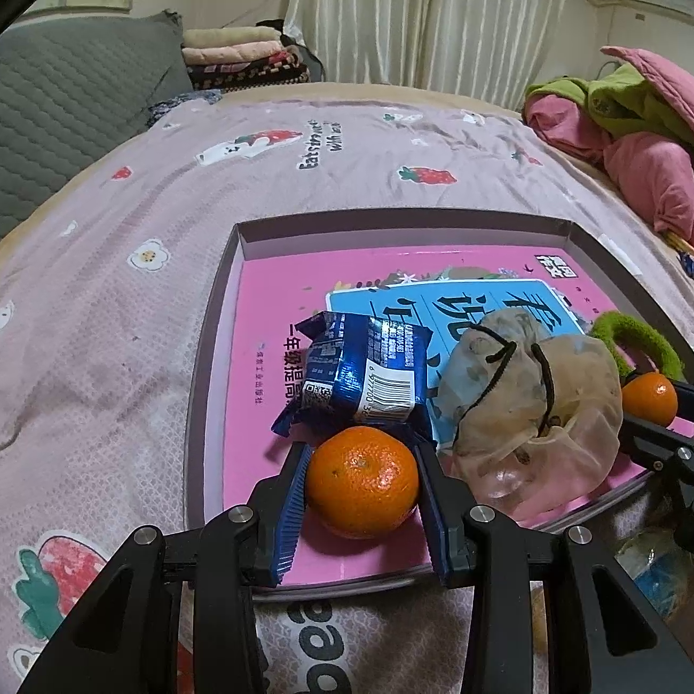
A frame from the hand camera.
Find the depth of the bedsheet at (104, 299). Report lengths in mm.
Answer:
181 millimetres.
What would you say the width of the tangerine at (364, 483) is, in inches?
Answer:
1.4 inches.
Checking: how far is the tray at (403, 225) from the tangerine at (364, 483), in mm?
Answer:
202 millimetres.
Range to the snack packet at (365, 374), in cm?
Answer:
12.8 centimetres.
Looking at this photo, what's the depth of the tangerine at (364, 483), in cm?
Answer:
9.3 centimetres.
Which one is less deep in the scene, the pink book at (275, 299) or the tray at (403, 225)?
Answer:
The pink book.
